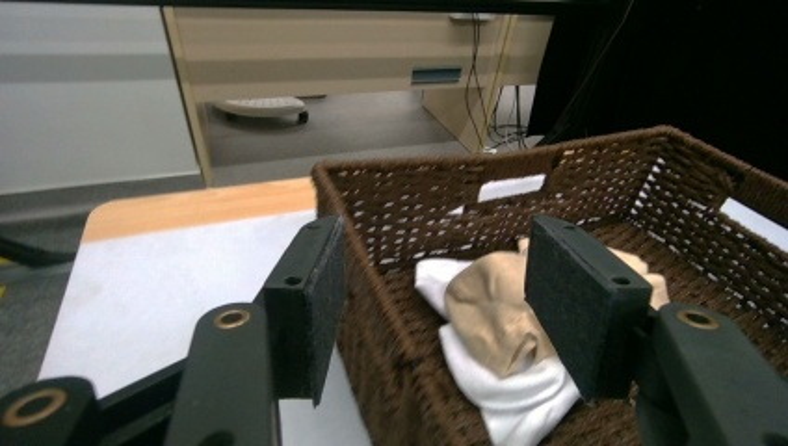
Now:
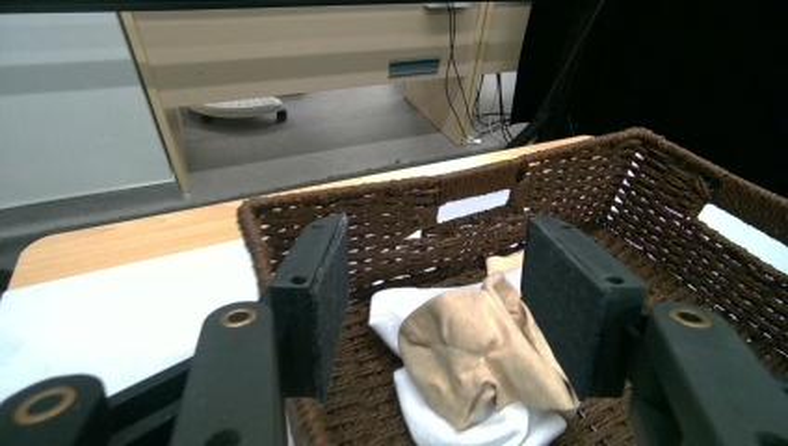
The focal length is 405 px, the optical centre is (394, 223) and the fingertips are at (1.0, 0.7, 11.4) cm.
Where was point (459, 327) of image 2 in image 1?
[505, 284]
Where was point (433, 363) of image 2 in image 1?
[479, 317]
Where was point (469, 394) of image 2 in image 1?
[512, 344]
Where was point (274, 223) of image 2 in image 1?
[338, 186]
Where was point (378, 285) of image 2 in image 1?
[419, 257]
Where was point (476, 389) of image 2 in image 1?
[519, 339]
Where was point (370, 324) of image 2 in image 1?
[416, 286]
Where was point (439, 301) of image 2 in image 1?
[488, 261]
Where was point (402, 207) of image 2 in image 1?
[449, 182]
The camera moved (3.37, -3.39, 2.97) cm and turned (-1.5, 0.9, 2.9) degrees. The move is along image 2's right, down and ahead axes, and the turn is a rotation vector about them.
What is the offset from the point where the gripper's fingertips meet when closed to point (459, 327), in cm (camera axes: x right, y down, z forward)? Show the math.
Same point in image 1: (505, 284)
Lens distortion: small
With the camera's turn undone = (505, 284) rotated by (1.5, -0.9, -2.9) degrees = (500, 267)
Shift in y = 267 - 327 = -60 px
Pixels from centre = 267 - 223 = 44 px
Depth = (focal length · move down - pixels from centre · move ahead) / shift = (405 · (-3.39) - 44 · 2.97) / (-60) = (-1372.95 - 130.68) / (-60) = -1503.63 / (-60) = 25.1 cm
Right of the camera = (x - centre x) · depth / focal length = (459 - 394) · 25.1 / 405 = 4.0 cm
Down from the camera = (y - centre y) · depth / focal length = (327 - 223) · 25.1 / 405 = 6.4 cm
From the fingertips = (right, down, depth) - fingertips = (4.0, 6.4, 25.1) - (1.0, 0.7, 11.4) = (3.0, 5.7, 13.7) cm
Between the fingers? no
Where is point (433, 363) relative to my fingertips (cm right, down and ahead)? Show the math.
Same point in image 1: (479, 317)
Lens distortion: small
With the camera's turn undone = (479, 317) rotated by (1.5, -0.9, -2.9) degrees = (476, 301)
Shift in y = 301 - 363 = -62 px
Pixels from centre = 301 - 223 = 78 px
Depth = (focal length · move down - pixels from centre · move ahead) / shift = (405 · (-3.39) - 78 · 2.97) / (-62) = (-1372.95 - 231.66) / (-62) = -1604.61 / (-62) = 25.9 cm
Right of the camera = (x - centre x) · depth / focal length = (433 - 394) · 25.9 / 405 = 2.5 cm
Down from the camera = (y - centre y) · depth / focal length = (363 - 223) · 25.9 / 405 = 9.0 cm
From the fingertips = (right, down, depth) - fingertips = (2.5, 9.0, 25.9) - (1.0, 0.7, 11.4) = (1.5, 8.3, 14.5) cm
Between the fingers? no
